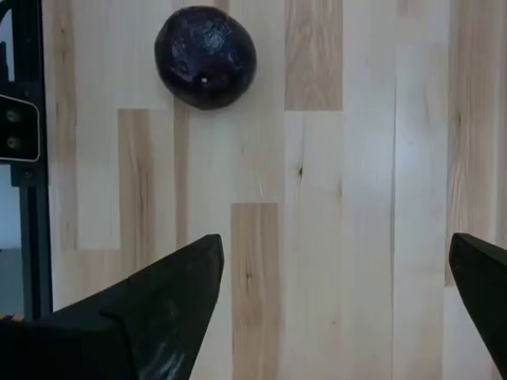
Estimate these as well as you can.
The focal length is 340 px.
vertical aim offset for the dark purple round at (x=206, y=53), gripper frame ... 6 cm up.
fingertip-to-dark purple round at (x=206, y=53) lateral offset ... 7 cm to the left.
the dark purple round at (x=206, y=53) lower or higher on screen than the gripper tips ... Higher.
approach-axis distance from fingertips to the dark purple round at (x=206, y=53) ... 14 cm.
